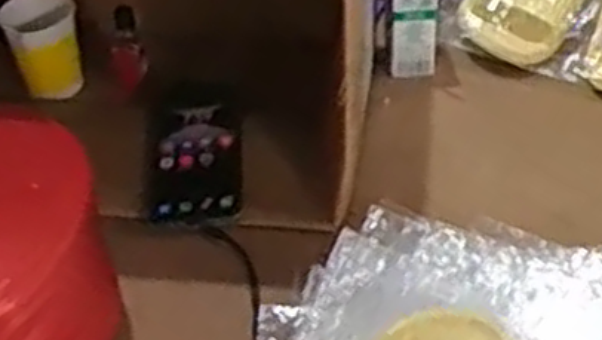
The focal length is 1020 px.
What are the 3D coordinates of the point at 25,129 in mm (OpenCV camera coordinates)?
(-194, -28, 728)

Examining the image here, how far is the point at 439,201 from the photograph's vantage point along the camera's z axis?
0.85 meters

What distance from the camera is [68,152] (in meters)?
0.70

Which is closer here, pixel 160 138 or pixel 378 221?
pixel 378 221

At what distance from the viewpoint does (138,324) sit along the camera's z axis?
74.1 cm

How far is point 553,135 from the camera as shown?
89.7 cm

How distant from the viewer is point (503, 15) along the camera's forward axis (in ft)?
3.28

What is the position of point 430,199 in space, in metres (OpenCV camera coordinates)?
(0.108, 0.025, 0.850)

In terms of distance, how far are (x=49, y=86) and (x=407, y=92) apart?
0.33m

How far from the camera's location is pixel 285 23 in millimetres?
944

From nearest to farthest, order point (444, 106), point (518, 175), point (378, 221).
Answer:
point (378, 221)
point (518, 175)
point (444, 106)

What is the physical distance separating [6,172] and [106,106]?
254 mm

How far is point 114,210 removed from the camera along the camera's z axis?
83.5cm

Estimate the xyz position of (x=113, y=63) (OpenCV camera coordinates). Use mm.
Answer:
(-172, -97, 947)

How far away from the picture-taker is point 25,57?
90.8 centimetres

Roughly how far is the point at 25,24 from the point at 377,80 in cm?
33.2

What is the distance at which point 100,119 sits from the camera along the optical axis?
0.94 metres

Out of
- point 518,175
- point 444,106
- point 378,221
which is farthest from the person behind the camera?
point 444,106

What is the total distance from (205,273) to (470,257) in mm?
206

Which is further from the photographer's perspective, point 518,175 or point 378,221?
point 518,175

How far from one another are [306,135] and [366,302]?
32.7 cm

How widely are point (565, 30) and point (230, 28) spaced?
323mm
